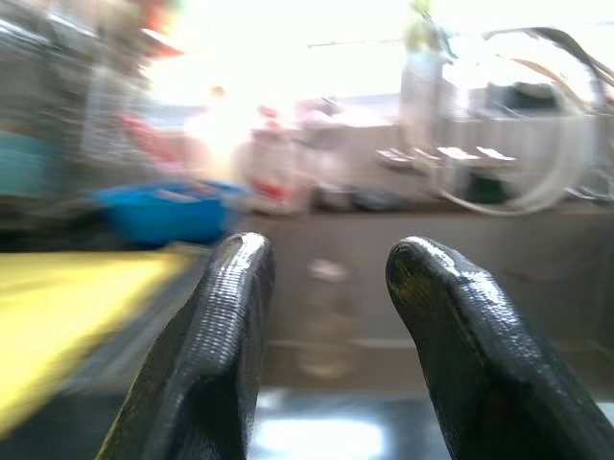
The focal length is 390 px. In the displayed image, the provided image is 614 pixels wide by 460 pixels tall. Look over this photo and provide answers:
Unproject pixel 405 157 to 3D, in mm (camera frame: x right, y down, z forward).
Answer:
(138, -103, 564)

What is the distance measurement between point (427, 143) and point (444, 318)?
0.511 m

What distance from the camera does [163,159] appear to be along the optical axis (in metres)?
0.601

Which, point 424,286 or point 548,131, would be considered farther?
point 548,131

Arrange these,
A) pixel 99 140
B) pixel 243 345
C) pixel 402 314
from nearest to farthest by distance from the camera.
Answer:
1. pixel 243 345
2. pixel 402 314
3. pixel 99 140

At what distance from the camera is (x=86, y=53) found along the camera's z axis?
48.8cm

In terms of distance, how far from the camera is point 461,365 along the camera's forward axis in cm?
6.4

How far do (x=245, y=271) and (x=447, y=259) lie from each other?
0.041 metres

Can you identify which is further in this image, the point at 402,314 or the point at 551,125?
the point at 551,125

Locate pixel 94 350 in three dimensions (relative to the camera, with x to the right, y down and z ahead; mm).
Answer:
(-120, 68, 214)

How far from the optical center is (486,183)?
545 mm

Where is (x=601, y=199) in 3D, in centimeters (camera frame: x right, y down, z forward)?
(40.2, -3.9, 53.3)

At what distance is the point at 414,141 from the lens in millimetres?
538

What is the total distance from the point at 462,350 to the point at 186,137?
1.914 feet

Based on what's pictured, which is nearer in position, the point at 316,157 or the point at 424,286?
the point at 424,286

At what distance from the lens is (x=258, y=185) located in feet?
1.870

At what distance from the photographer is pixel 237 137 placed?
0.560 meters

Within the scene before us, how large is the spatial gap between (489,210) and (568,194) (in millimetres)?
108

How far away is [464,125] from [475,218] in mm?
133

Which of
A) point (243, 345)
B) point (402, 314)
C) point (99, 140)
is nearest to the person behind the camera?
point (243, 345)

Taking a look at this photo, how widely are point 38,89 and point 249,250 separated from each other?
19.34 inches

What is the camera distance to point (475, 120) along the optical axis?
21.29 inches

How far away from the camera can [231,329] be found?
2.41 inches
